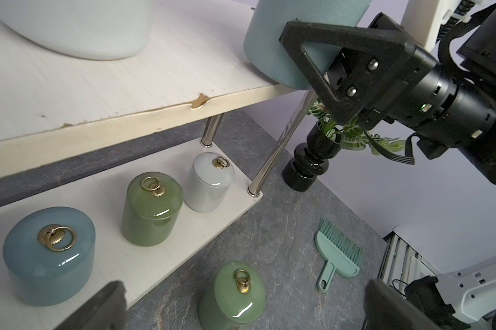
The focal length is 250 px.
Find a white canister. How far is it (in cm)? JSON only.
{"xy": [211, 179], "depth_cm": 39.1}
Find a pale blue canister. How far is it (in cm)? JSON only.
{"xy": [51, 241], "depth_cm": 23.8}
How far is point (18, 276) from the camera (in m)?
0.23
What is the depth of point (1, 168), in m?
0.08
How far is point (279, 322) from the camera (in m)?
0.43
